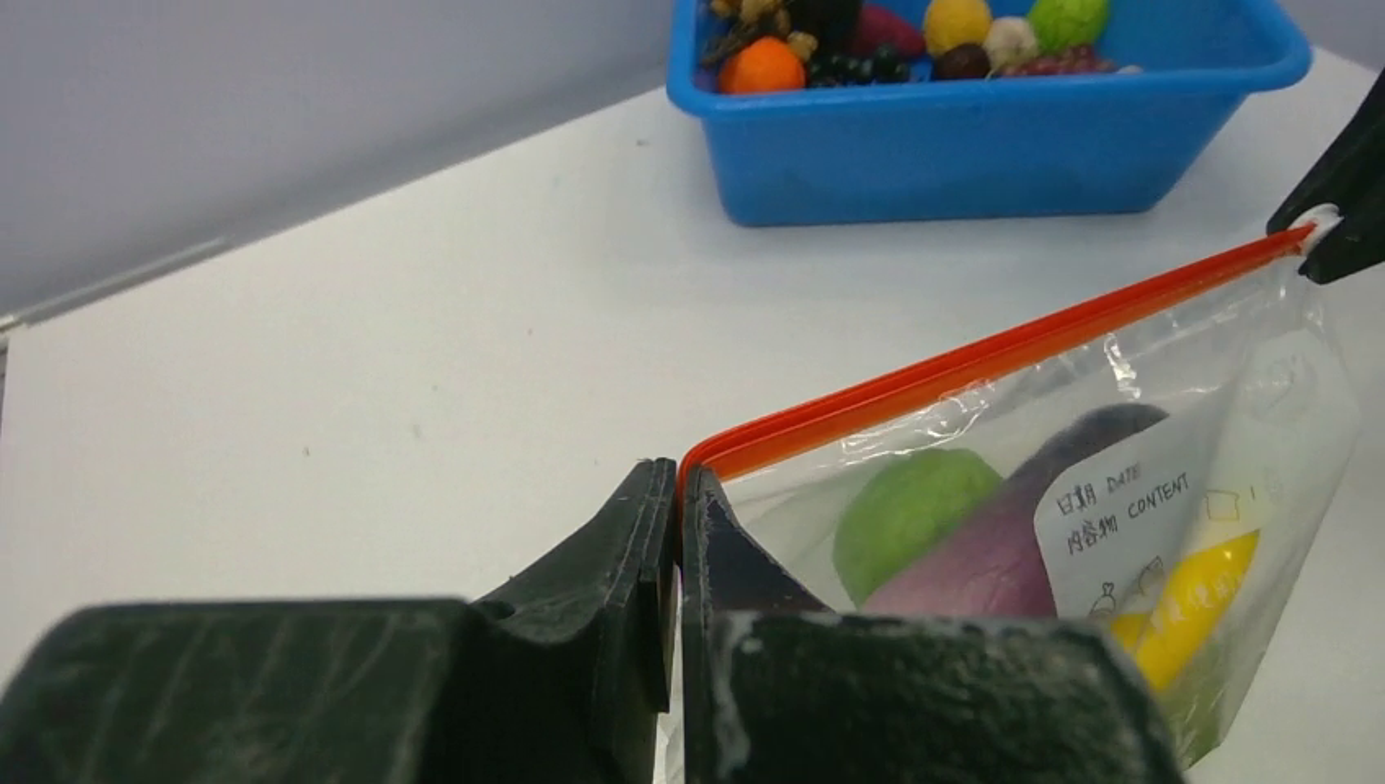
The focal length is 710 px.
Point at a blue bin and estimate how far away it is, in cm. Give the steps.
Location: (1036, 146)
Opposite edges: (685, 112), (1233, 112)
Span in pixels = 1233 - 685 = 548 px
Real span ≈ 34.3 cm
Depth = focal length * real span / span in pixels = 710 * 34.3 / 548 = 44.4 cm
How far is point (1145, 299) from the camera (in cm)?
20.3
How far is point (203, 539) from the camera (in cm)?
43.2
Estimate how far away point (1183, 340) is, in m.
0.211
